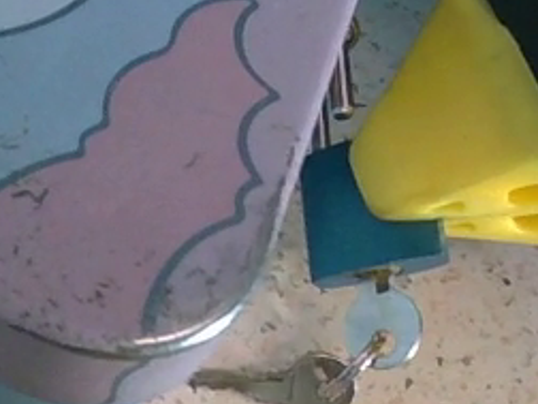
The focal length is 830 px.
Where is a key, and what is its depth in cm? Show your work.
Location: (293, 387)
Edges: (193, 387), (353, 387)
Span in the image = 353 - 193 = 160 px
Physical span ≈ 3.0 cm
Depth = focal length × physical span / span in the image = 830 × 3.0 / 160 = 15.6 cm
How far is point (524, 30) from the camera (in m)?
0.12
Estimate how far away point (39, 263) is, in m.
0.07
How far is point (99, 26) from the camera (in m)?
0.08
